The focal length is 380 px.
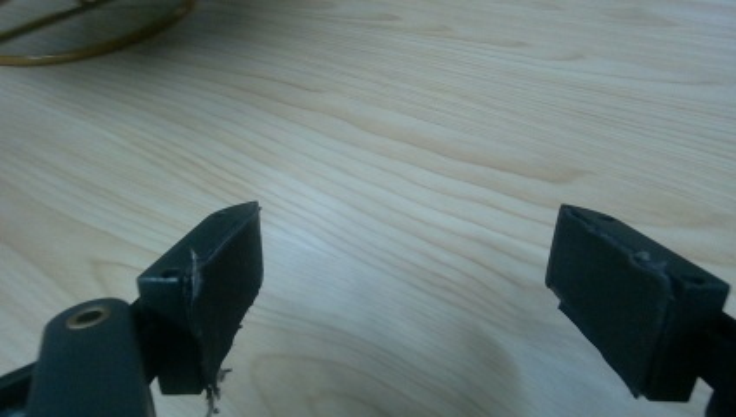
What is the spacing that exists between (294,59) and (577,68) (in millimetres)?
165

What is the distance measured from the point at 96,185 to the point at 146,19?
6.75 inches

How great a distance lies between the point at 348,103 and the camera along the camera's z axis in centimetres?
20.0

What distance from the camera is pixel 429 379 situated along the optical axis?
0.371ft

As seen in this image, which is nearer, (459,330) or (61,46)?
(459,330)

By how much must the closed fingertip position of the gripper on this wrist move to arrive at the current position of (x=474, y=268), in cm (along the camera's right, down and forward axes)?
(3.0, 1.5, 2.4)

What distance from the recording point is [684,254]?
137 millimetres

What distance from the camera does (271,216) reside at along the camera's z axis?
154 mm

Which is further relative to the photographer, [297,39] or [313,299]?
[297,39]

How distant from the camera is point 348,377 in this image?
0.114m

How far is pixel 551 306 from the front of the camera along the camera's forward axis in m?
0.127

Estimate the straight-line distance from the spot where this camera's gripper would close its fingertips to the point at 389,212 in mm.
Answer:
41

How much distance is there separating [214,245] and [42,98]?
218mm

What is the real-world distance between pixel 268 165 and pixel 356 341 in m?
0.090

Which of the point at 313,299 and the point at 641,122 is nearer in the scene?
the point at 313,299

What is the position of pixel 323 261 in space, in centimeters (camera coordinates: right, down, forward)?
(-1.6, 2.0, 14.0)

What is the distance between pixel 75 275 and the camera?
0.138 metres

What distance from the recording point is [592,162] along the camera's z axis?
0.166 m

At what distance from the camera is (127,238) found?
148 mm

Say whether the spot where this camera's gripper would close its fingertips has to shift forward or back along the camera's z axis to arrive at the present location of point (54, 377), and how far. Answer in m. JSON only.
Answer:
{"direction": "back", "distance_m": 0.064}

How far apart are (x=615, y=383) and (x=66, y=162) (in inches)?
9.34

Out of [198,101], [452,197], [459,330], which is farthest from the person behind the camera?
[198,101]

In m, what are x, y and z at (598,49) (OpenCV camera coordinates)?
(0.138, -0.095, 0.224)

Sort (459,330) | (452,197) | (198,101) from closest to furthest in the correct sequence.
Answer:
(459,330), (452,197), (198,101)

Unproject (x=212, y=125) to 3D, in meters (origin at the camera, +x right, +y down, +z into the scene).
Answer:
(-0.079, -0.042, 0.191)

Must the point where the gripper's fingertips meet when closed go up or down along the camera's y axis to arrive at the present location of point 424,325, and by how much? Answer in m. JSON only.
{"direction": "down", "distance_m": 0.032}

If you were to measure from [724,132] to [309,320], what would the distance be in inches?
8.08
